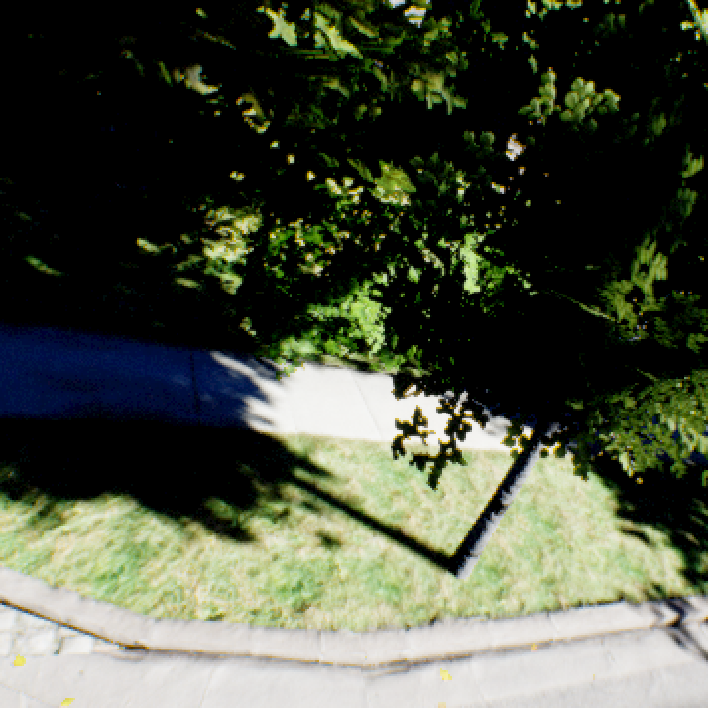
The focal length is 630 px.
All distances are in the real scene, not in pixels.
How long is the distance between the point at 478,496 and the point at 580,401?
2885 millimetres

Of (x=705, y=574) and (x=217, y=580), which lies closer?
(x=217, y=580)

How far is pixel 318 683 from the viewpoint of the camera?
3.98 m

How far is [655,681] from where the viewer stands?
4.85m

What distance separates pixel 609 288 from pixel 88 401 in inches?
161

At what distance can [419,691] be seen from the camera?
4.16m

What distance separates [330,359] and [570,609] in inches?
136

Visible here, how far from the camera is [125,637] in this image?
3783mm

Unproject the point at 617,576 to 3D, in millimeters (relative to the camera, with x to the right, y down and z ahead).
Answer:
(2449, 2047, 5591)

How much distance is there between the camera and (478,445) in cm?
663

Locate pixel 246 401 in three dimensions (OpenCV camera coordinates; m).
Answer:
(-0.90, 0.42, 5.88)

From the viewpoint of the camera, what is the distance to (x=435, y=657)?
440 cm

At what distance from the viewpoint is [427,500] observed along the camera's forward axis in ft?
18.3

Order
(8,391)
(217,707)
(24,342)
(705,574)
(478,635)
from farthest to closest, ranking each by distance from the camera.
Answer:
1. (705,574)
2. (24,342)
3. (8,391)
4. (478,635)
5. (217,707)

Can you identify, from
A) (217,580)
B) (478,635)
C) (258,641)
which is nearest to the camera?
(258,641)

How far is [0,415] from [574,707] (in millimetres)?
4500

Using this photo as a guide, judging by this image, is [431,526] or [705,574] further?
[705,574]

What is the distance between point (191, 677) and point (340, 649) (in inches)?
34.5

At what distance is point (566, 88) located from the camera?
126 inches

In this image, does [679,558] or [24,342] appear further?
[679,558]

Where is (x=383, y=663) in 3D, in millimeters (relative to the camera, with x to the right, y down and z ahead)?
(229, 2017, 4225)

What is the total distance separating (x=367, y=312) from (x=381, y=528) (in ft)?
7.39

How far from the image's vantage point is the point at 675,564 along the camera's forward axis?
6051 millimetres
